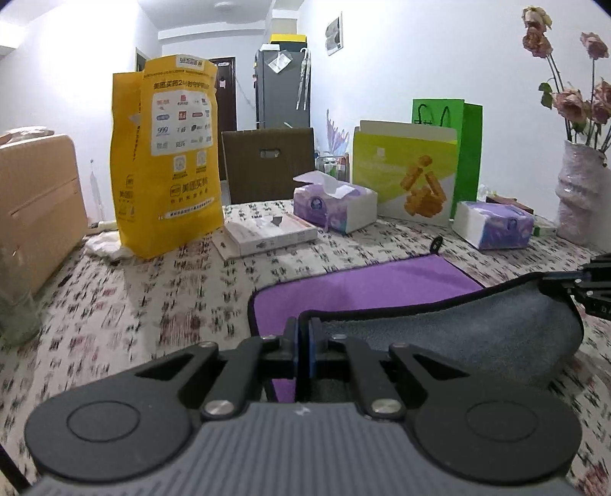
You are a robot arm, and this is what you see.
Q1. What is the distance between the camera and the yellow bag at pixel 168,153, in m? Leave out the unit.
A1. 0.352

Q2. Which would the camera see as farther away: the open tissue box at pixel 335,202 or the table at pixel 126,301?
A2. open tissue box

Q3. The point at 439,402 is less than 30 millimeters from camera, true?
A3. no

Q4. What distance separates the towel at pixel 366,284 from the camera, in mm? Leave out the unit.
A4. 330

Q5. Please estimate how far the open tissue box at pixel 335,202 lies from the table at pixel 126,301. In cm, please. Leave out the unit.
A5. 35.1

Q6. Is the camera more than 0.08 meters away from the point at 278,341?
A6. yes

